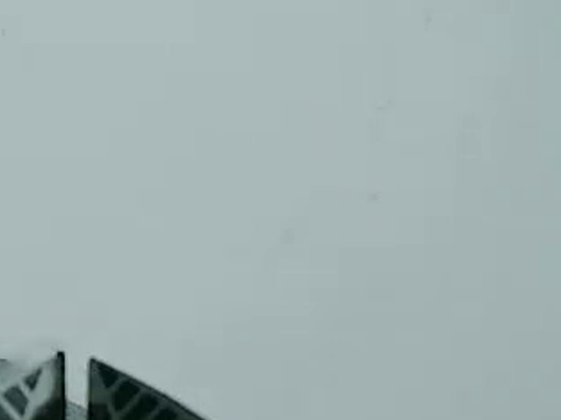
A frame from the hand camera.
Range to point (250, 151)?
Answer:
approx. 41.3 cm
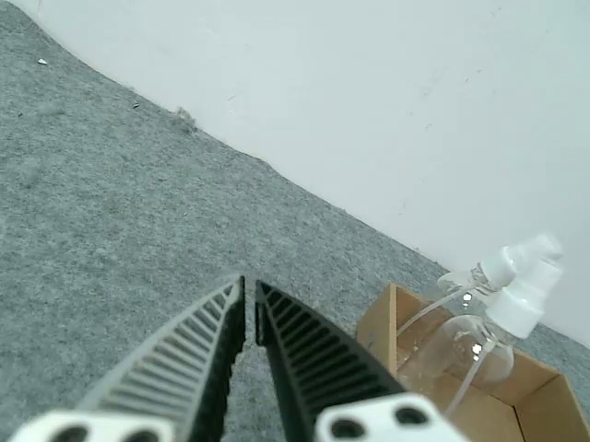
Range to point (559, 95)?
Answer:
approx. 34.2 cm
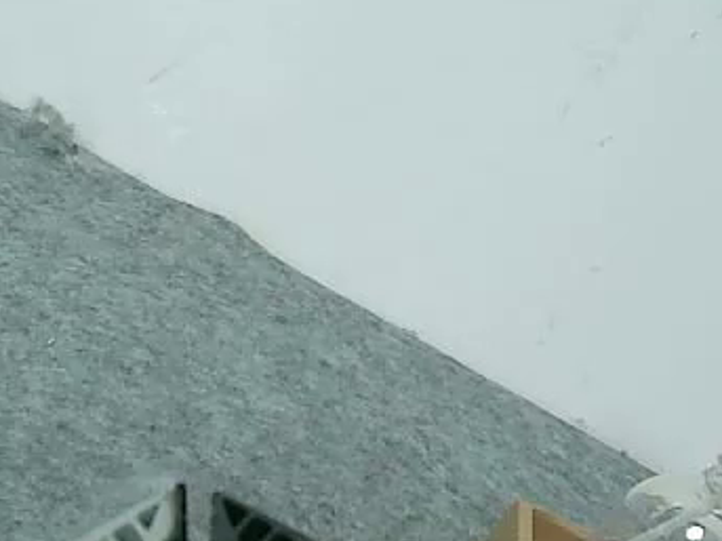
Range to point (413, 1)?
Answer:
approx. 39.6 cm
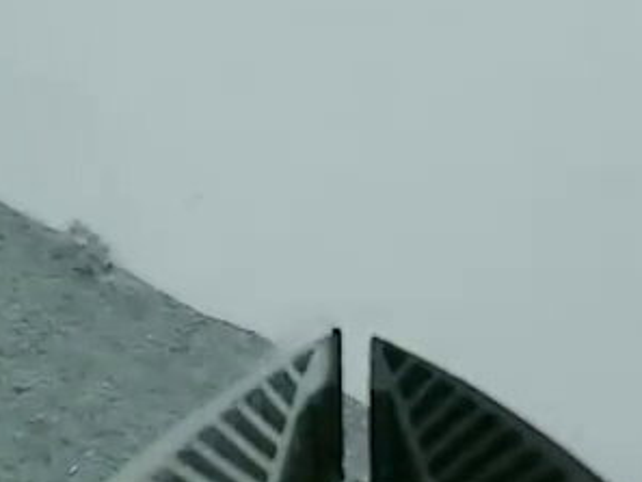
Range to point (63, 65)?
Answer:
approx. 44.5 cm
